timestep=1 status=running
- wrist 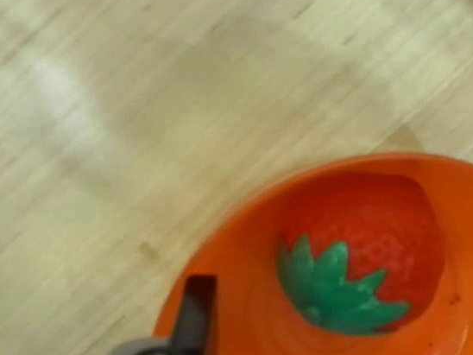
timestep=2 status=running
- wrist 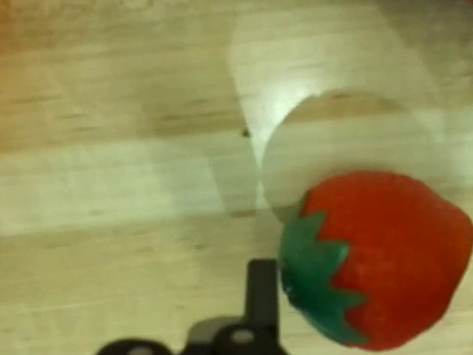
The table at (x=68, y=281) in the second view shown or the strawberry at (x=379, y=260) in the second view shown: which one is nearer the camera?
The strawberry, by the look of it.
